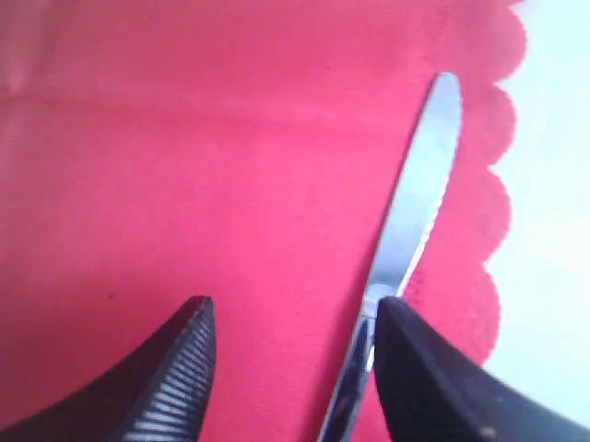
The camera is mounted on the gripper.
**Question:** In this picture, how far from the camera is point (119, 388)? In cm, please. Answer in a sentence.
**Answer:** It's about 7.4 centimeters away.

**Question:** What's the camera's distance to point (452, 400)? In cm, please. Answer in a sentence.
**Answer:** Point (452, 400) sits about 7.2 centimeters away.

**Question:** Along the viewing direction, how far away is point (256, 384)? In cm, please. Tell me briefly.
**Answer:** Roughly 16.1 centimeters.

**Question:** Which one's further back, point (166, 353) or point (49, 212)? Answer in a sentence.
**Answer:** That's point (49, 212).

